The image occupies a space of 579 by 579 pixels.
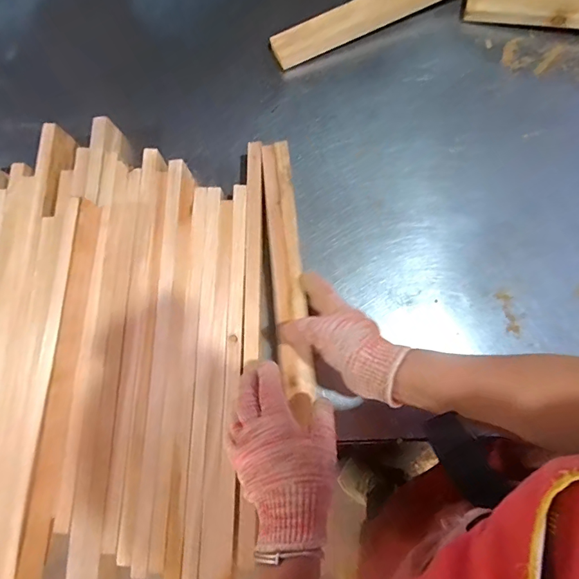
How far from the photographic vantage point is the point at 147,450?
0.514 metres

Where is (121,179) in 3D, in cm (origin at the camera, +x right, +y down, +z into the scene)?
(-23.1, -15.1, 58.1)

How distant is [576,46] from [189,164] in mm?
640

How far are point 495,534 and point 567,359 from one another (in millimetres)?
183

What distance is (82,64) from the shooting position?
2.229 feet

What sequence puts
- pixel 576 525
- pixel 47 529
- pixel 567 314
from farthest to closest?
pixel 567 314
pixel 47 529
pixel 576 525

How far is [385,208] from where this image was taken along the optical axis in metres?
0.627

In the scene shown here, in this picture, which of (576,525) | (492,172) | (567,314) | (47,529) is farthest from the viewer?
(492,172)

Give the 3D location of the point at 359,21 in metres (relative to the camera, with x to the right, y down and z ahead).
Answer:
(0.108, -0.416, 0.654)

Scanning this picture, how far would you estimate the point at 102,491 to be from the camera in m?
0.505

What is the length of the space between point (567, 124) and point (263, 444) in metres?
0.650

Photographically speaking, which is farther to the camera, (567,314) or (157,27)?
(157,27)

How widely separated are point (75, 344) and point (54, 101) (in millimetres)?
417

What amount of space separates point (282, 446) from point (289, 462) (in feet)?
0.051

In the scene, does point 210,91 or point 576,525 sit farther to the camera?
point 210,91

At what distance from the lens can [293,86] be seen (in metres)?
0.665

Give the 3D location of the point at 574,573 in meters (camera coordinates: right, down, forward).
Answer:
(0.129, 0.129, 0.191)

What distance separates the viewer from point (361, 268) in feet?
1.985

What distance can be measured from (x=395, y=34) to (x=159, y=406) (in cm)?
65.6

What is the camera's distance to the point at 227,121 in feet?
2.161

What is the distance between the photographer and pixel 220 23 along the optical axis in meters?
0.701

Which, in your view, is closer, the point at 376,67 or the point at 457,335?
the point at 457,335

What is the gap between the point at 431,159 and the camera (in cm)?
63.4
